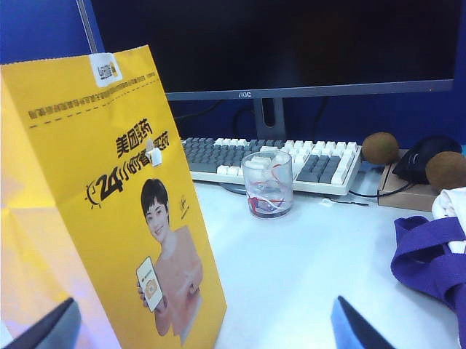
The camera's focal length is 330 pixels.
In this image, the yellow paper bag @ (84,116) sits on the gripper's left.
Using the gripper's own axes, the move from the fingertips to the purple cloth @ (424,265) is 8.0 in to the right, 7.3 in down and 7.5 in forward.
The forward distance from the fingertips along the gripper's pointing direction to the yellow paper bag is 4.1 in.
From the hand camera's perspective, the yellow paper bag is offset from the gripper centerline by 0.6 in up.
